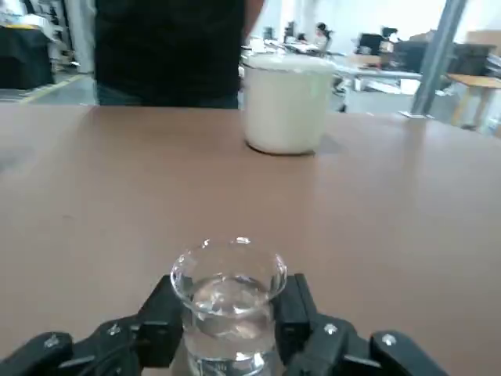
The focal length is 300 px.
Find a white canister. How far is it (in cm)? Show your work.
Position in the image: (287, 94)
Edges: (245, 103), (327, 106)
Apparent size = √((327 − 245)² + (106 − 103)²) = 82 px
Physical size ≈ 12.3 cm
Depth = focal length × physical size / apparent size = 300 × 12.3 / 82 = 45.0 cm
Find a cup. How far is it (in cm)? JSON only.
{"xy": [223, 332], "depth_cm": 11.9}
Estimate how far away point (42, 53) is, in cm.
444.3
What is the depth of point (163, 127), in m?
0.565
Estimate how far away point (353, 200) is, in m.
0.352
